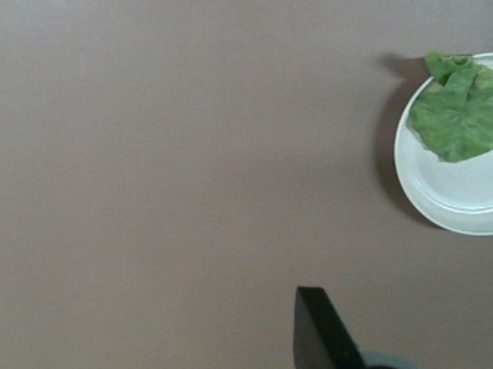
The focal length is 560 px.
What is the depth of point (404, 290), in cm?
63.8
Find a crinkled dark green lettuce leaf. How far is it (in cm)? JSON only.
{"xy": [460, 115], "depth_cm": 59.4}
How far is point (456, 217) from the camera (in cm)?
60.9
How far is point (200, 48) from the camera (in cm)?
60.5
